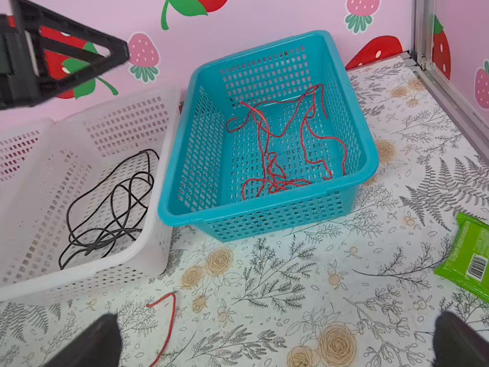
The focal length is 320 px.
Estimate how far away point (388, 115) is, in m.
0.542
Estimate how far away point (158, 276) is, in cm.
44.7
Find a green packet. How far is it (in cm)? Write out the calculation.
Position in the image: (471, 255)
Endpoints: (463, 288), (487, 224)
Span in the image = √((487 - 463)² + (288 - 224)²) = 68 px
Physical span ≈ 7.5 cm
Depth = focal length · physical span / span in the image = 320 · 7.5 / 68 = 35.3 cm
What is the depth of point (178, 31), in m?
0.616
